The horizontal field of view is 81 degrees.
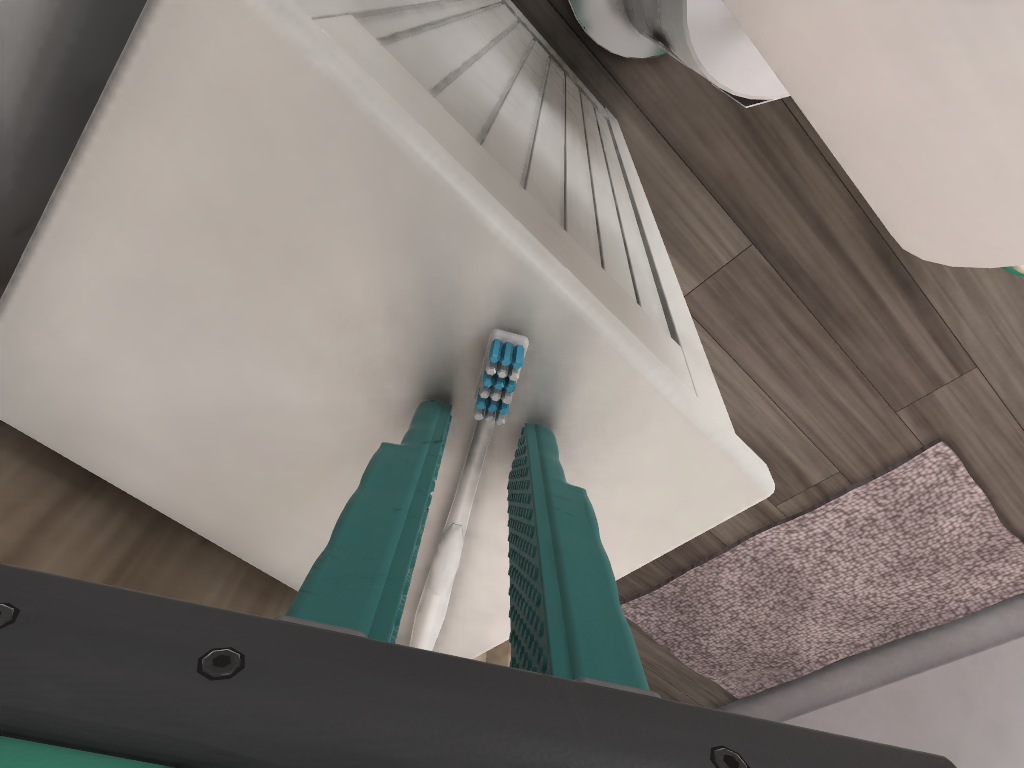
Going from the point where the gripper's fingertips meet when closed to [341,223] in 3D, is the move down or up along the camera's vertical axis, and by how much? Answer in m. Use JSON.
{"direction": "up", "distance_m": 0.067}

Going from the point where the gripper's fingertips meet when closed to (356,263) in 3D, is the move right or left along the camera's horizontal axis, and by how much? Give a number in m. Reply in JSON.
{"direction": "left", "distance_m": 0.035}

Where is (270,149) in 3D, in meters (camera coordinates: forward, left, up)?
(0.160, 0.065, 0.063)

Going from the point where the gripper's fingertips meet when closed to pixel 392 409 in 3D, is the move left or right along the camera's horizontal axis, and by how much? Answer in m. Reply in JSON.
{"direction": "left", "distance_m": 0.031}

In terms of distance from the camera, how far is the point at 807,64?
14.2 cm

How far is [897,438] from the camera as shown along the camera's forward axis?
1.00 meters

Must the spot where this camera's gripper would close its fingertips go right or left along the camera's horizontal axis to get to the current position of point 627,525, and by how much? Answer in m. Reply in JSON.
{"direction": "right", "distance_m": 0.055}

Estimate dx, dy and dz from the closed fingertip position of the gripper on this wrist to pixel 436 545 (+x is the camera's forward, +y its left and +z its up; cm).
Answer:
(3.7, 2.0, -4.5)

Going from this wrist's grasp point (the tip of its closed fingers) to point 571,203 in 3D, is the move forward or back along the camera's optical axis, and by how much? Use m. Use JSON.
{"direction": "forward", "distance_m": 0.071}

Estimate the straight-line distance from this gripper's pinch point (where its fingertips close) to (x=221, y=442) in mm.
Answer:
98

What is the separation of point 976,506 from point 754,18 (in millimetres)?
1232

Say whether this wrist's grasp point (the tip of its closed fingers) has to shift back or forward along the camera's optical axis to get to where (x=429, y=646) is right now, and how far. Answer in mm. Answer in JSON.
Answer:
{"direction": "forward", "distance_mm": 59}

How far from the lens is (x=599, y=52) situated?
0.72m

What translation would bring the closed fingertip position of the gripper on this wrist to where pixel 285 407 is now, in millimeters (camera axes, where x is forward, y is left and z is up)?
(2, 69, 13)

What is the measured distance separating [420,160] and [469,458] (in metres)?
0.10

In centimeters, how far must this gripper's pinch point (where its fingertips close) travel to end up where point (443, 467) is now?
2.2

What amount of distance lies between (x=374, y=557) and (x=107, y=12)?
0.588 feet

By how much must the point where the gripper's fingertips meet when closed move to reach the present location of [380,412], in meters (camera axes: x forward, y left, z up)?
(0.000, 0.035, 0.011)

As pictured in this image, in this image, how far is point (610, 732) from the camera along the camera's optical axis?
0.226ft

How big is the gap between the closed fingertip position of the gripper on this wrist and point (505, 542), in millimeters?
55
